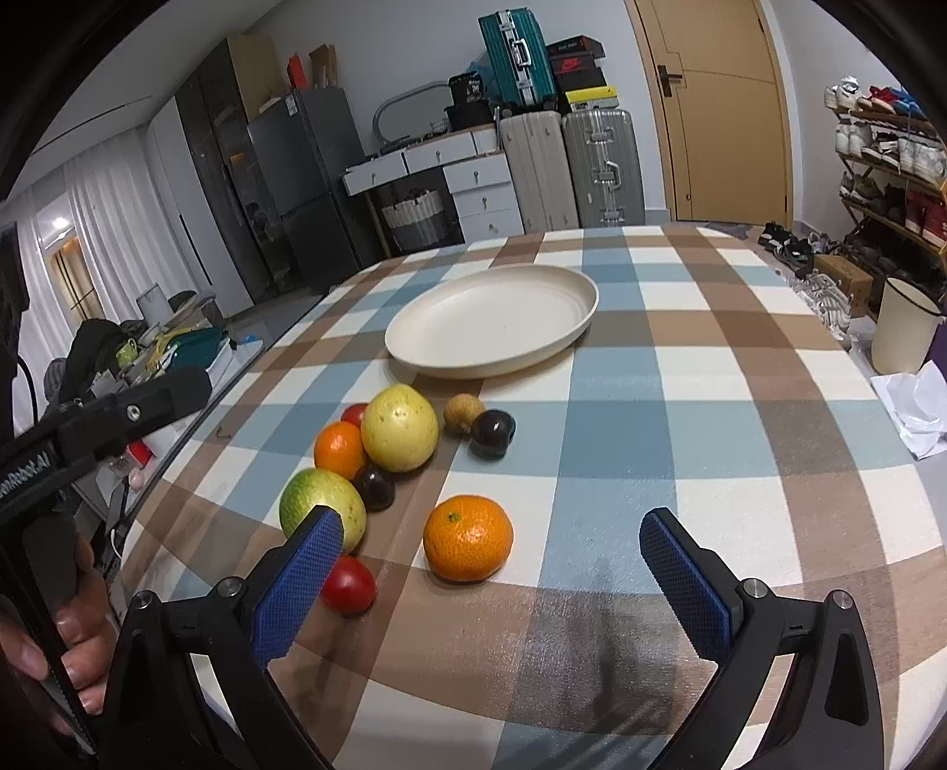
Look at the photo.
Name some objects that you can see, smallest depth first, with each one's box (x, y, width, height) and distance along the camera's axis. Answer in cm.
- red cherry tomato: [320, 554, 56, 61]; 14.5 cm
- green round fruit: [279, 468, 88, 85]; 16.5 cm
- yellow round fruit: [361, 384, 78, 88]; 19.9 cm
- dark purple fruit: [353, 463, 42, 49]; 19.9 cm
- dark purple fruit: [471, 409, 45, 49]; 21.0 cm
- small brown fruit: [444, 394, 41, 41]; 22.7 cm
- red cherry tomato: [341, 403, 27, 25]; 23.9 cm
- white oval plate: [385, 264, 213, 115]; 34.1 cm
- silver suitcase: [563, 109, 82, 119]; 133.9 cm
- silver suitcase: [500, 111, 79, 122]; 143.6 cm
- gray refrigerator: [248, 88, 134, 206]; 153.0 cm

